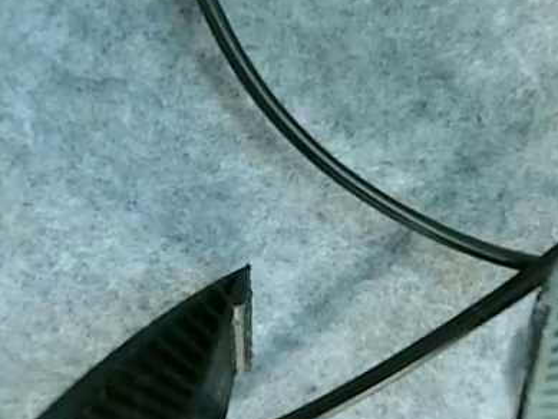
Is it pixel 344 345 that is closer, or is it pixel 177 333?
pixel 177 333

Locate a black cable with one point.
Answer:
(301, 149)

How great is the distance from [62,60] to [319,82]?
0.046 m

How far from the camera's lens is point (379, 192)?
0.122 meters

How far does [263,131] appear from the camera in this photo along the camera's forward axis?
0.395 ft

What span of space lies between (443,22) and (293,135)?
0.115 feet

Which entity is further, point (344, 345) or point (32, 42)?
point (344, 345)

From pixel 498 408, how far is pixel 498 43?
3.09 inches

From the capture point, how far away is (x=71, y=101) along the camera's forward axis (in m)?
0.115

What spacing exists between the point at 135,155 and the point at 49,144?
0.015m

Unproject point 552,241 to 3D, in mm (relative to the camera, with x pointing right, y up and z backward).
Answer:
(57, -7, -134)

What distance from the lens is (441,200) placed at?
0.128m

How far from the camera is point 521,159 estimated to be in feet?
0.421

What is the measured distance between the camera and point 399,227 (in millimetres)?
129

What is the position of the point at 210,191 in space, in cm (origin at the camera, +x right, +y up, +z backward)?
(-1.3, 0.3, -12.2)

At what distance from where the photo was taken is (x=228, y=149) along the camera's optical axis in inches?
4.75

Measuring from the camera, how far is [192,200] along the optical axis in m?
0.122
